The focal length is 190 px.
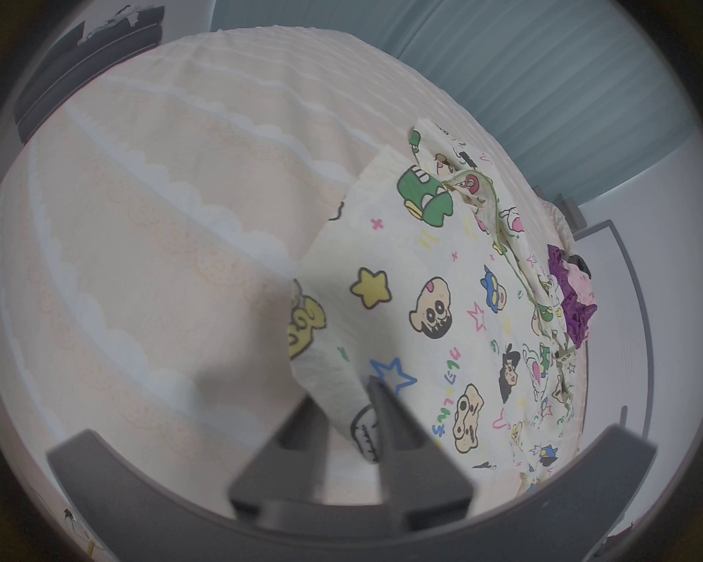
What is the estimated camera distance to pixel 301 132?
0.121 m

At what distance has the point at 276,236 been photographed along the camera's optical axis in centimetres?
9.1

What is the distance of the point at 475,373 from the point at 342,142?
0.211m

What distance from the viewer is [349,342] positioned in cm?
8.7

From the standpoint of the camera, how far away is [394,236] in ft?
0.382

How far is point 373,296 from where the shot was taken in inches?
3.83

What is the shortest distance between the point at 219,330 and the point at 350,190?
11.1 cm

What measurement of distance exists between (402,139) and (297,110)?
120 mm

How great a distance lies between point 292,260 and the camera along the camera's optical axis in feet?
0.297

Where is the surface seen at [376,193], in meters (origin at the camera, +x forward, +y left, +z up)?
(0.126, -0.018, 0.061)

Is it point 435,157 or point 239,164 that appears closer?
point 239,164

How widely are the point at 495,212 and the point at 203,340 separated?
0.951ft

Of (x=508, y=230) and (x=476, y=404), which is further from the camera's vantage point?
(x=508, y=230)

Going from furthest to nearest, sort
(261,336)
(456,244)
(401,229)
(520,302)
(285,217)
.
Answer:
(520,302) > (456,244) > (401,229) > (285,217) > (261,336)

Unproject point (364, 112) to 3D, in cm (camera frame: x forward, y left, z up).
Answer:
(17.2, -1.6, 19.1)

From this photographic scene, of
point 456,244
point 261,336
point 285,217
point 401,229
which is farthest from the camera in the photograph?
point 456,244

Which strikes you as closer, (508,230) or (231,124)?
(231,124)

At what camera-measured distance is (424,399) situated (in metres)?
0.096

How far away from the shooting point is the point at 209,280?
73mm

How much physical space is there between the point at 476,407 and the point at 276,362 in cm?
14.6

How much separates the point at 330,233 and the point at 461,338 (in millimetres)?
114

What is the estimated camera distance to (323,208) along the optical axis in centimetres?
10.7

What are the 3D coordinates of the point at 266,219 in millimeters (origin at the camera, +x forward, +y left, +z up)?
(91, 44, 32)
